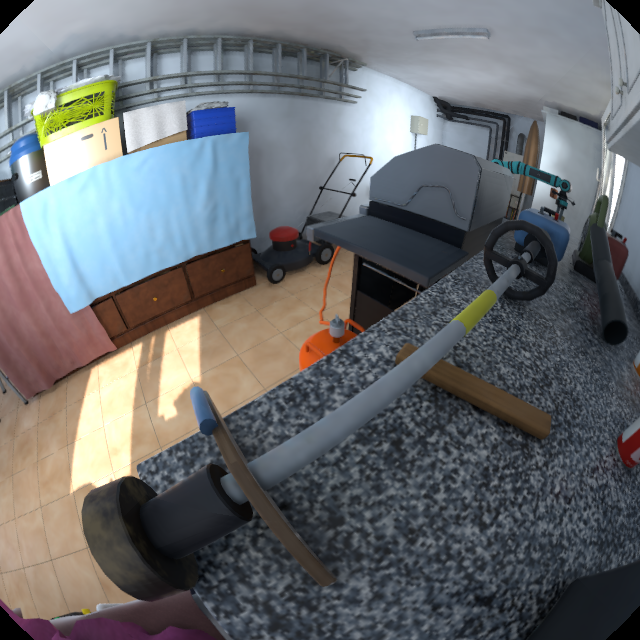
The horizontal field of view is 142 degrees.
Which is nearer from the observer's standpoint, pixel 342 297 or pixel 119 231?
pixel 119 231

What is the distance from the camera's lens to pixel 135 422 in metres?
1.12

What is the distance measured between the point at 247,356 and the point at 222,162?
4.278 feet

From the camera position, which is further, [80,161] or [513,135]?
[513,135]

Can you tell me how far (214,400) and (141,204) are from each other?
1264mm

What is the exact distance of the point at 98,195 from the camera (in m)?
0.98

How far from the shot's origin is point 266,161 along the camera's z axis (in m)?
2.14

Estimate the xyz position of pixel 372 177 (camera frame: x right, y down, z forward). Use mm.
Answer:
(210, -570, 913)

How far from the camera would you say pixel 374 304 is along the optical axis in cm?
117.4

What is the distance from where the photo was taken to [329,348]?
969 mm

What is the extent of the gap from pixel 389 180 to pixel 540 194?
9.609 ft

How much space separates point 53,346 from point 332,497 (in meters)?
2.11

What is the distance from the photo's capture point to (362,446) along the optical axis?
0.24 meters

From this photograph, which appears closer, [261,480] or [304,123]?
[261,480]

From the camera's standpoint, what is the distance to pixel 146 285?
153.7 cm

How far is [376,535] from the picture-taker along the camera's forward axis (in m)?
0.17

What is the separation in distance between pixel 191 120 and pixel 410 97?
11.245ft

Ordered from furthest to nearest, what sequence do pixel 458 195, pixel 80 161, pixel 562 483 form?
pixel 80 161 → pixel 458 195 → pixel 562 483

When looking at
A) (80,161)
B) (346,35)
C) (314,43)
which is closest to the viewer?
(80,161)

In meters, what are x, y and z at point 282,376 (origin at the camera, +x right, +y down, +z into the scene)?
(-0.215, 0.323, 1.446)

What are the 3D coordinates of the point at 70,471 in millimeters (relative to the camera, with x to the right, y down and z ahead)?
(-1414, 859, 782)

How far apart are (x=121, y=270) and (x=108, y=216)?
36.7cm

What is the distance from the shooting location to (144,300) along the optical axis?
1.57m
